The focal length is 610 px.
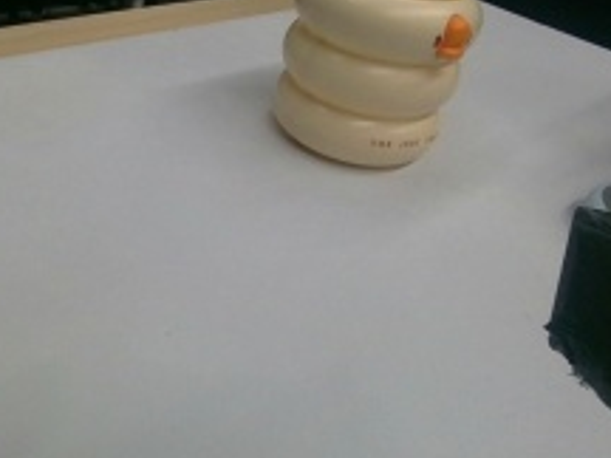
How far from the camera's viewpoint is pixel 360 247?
0.996 feet

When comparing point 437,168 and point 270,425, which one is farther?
point 437,168

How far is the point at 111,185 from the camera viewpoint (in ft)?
0.957

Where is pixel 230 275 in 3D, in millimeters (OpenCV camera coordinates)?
(-33, 20, 264)

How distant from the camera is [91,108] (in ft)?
1.138

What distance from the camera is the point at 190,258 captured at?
266mm

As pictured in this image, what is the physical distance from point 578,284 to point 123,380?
15.8 cm

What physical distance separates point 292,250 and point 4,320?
0.428 ft

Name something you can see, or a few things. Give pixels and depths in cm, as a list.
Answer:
- holder (374, 60): 32.2 cm

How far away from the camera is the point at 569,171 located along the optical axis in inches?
16.69

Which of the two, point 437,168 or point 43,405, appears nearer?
point 43,405

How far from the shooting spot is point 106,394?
7.90 inches

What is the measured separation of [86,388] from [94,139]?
16.3 cm

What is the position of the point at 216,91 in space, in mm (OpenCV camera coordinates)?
(-60, -92, 402)

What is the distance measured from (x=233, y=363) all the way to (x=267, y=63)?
0.291 meters

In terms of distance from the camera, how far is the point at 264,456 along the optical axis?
7.91 inches

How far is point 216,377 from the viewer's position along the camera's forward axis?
0.219 m

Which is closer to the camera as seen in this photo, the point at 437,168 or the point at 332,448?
the point at 332,448
